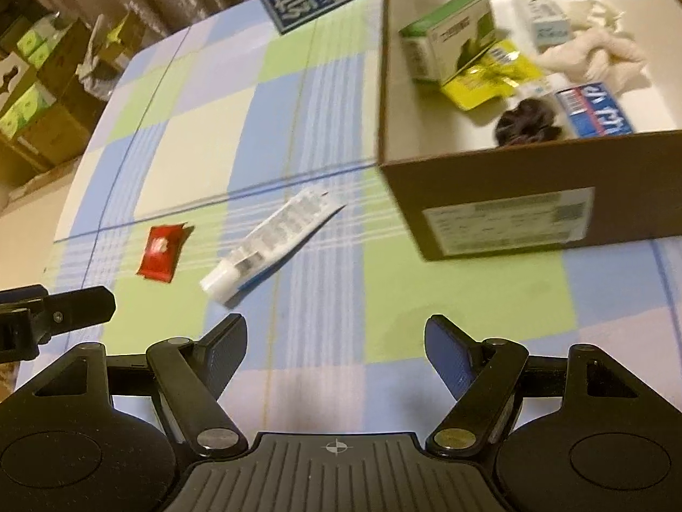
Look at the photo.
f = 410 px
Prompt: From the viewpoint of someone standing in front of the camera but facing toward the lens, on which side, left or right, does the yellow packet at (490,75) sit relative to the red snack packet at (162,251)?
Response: left

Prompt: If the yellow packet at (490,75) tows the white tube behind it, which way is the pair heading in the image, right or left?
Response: right

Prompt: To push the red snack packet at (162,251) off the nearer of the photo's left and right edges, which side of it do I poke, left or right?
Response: right

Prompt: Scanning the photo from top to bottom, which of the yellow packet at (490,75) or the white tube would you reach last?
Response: the white tube

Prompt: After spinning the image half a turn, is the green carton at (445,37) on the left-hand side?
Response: yes

